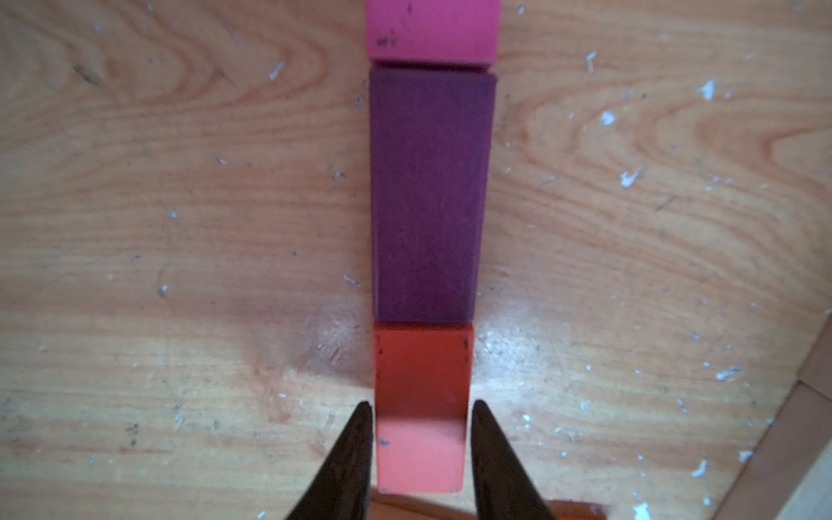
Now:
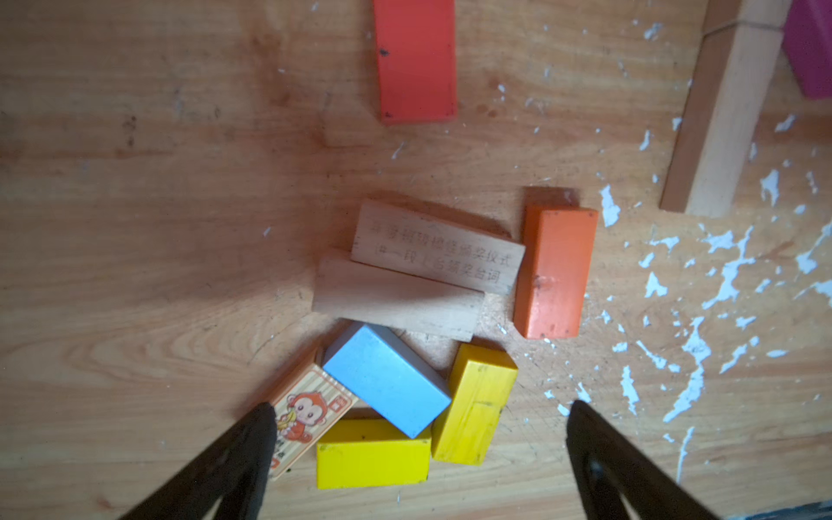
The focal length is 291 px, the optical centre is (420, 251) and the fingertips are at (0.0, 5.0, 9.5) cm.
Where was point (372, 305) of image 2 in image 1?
out of view
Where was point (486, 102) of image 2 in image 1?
[507, 428]
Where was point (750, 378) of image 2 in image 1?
out of view
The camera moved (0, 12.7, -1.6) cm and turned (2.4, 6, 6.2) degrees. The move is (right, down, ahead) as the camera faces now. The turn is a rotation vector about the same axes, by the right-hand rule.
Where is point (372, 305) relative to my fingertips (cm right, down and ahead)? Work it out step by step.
Same point in image 1: out of view, so can't triangulate
Estimated depth ≈ 13.0 cm
Right of the camera = (x - centre x) × depth / focal length = (372 - 420) × 13.0 / 291 = -2.1 cm
Down from the camera = (y - centre y) × depth / focal length = (305 - 251) × 13.0 / 291 = 2.4 cm
Offset = (right, down, depth) - fingertips = (-2.1, 2.4, 13.0) - (0.0, 5.0, 9.5) = (-2.1, -2.6, 3.5) cm
Would closing now pinch that exact spot? no
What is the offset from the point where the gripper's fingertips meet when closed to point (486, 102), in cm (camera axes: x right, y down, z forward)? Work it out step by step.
Same point in image 1: (507, 428)
Lens distortion: small
Corrected for the turn = (507, 428) rotated by (-2.4, -6, -6.2) degrees = (496, 431)
Shift in y = 431 - 102 = 329 px
Pixels from centre = 431 - 251 = 180 px
Depth = (focal length × move down - pixels from centre × move ahead) / shift = (291 × 12.7 - 180 × (-1.6)) / 329 = (3695.7 - (-288)) / 329 = 3983.7 / 329 = 12.1 cm
Right of the camera ≈ 2.7 cm
Down from the camera ≈ -5.8 cm
Offset = (right, down, depth) - fingertips = (2.7, -5.8, 12.1) - (0.0, 5.0, 9.5) = (2.7, -10.8, 2.6) cm
Would closing now pinch that exact spot? no
